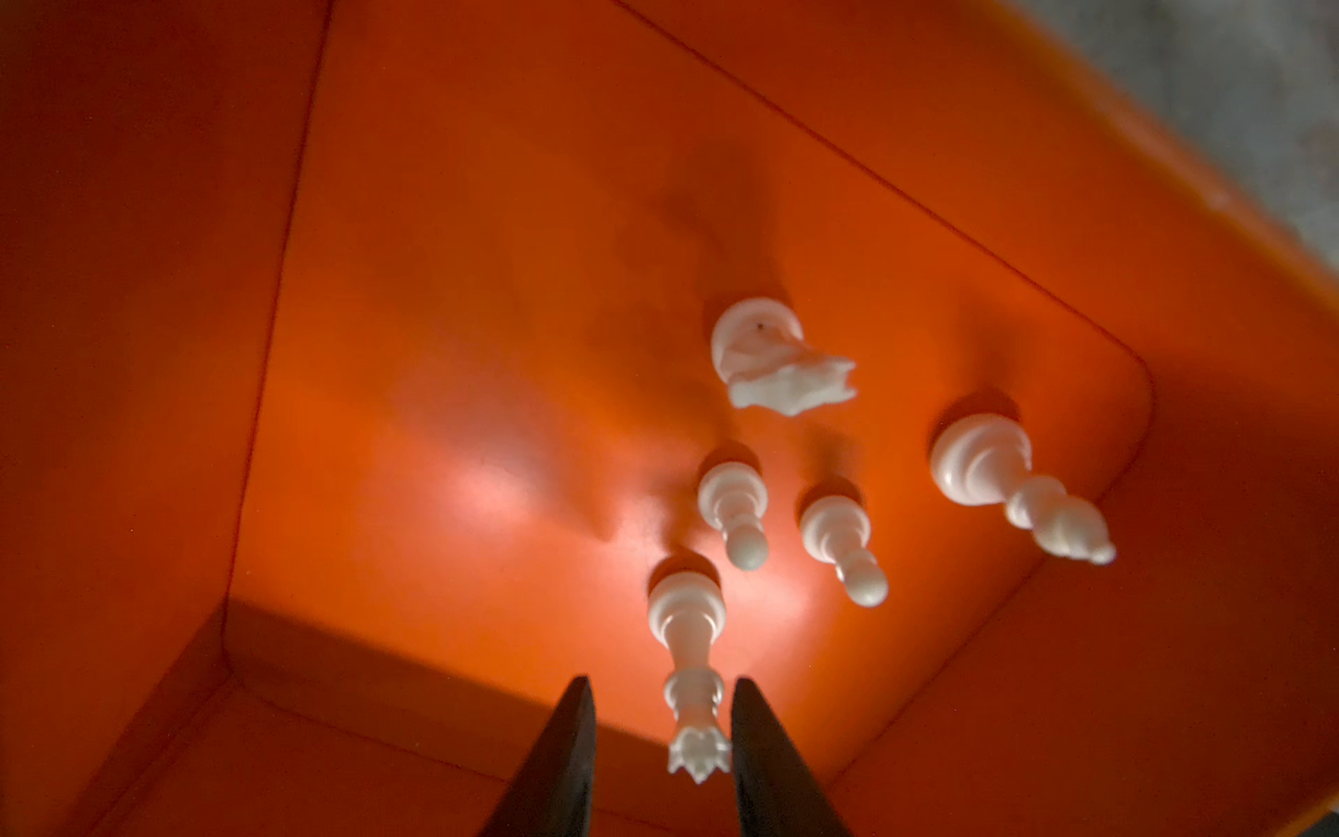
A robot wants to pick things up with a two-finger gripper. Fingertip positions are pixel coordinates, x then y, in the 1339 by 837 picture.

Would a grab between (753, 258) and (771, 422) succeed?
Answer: Yes

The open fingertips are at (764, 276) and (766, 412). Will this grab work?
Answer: Yes

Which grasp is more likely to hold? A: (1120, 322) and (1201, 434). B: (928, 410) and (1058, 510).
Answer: B

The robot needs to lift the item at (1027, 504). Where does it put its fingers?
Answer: [[946, 541], [1017, 389]]

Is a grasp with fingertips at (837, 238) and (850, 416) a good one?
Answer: No

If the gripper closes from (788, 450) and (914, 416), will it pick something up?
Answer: No

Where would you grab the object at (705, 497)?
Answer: [[677, 511], [794, 483]]

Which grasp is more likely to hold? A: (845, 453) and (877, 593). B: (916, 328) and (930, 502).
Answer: A

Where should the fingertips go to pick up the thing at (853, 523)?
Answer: [[767, 560], [906, 497]]

